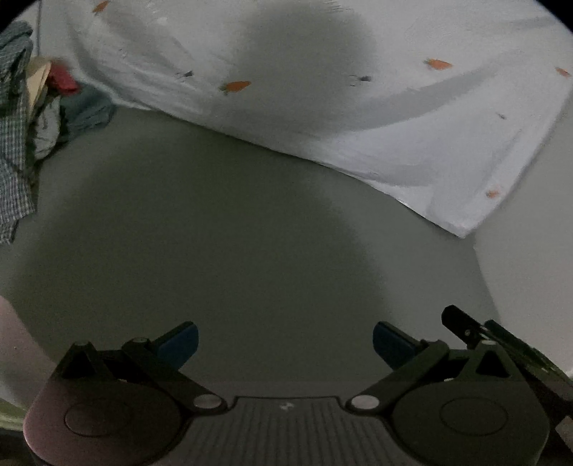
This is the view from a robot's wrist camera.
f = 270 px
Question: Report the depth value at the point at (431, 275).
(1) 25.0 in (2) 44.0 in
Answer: 1

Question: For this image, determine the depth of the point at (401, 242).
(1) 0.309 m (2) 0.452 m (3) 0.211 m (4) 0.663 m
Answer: 4

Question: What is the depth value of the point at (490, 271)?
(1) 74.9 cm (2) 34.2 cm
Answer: 1

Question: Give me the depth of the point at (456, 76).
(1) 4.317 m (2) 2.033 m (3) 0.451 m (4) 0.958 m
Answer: 3

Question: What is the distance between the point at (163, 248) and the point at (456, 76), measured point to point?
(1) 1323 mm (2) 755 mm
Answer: 2

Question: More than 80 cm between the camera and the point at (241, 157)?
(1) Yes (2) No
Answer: 2

